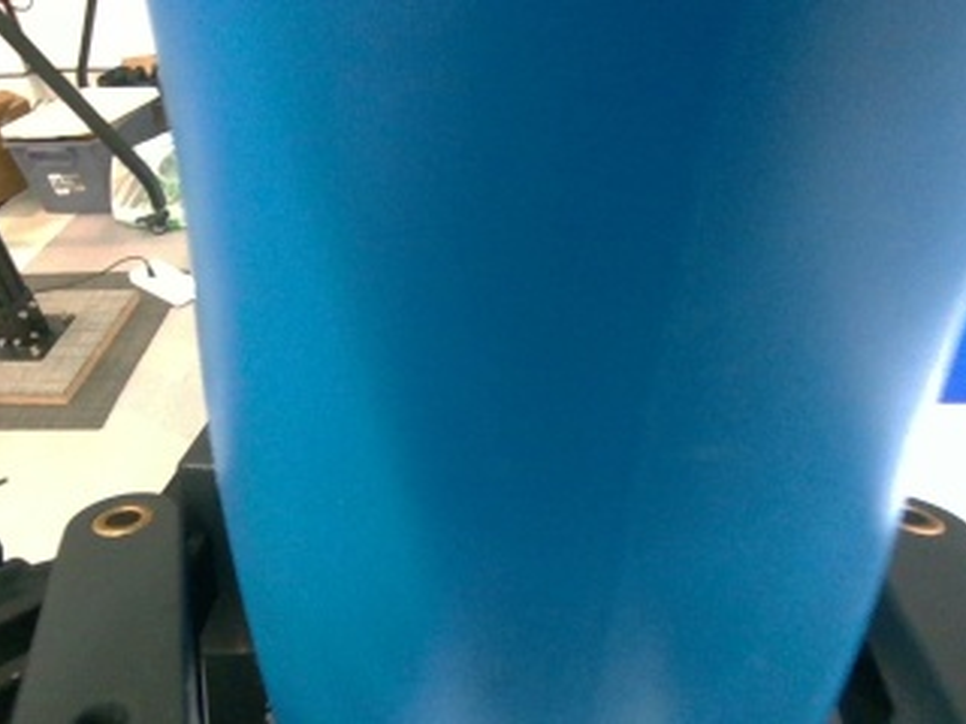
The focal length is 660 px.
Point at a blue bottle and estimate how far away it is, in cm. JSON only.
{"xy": [593, 227], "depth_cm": 4.0}
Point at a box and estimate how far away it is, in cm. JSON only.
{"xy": [58, 152], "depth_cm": 182.8}
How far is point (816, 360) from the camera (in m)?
0.04
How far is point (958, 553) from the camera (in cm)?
7.1
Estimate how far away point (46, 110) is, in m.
1.99
